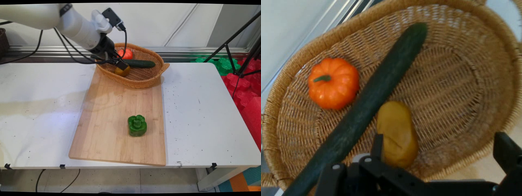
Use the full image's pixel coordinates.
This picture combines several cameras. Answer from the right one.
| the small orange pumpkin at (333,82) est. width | 7.7 cm |
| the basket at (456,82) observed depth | 37.6 cm |
